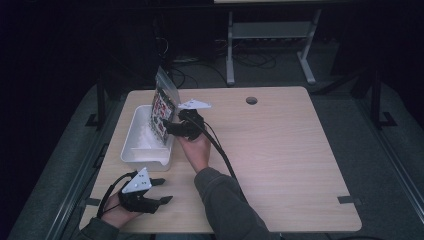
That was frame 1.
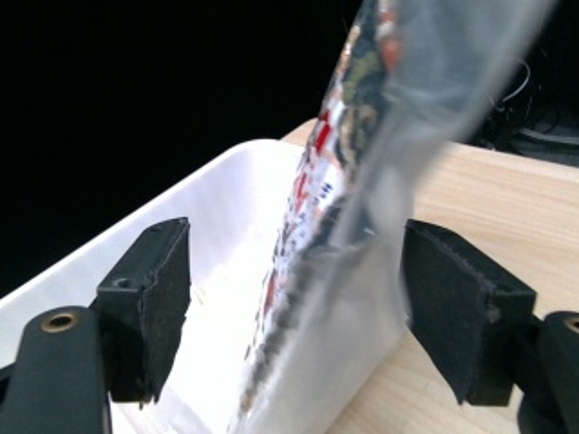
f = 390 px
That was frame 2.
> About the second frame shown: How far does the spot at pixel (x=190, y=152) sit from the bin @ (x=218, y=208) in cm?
56.1 cm.
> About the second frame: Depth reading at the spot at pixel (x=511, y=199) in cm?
31.5 cm.
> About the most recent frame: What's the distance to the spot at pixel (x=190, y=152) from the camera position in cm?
82.4 cm.
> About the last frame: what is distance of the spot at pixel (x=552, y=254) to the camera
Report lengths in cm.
26.8 cm.
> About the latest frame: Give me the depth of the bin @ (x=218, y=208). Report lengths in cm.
30.1 cm.
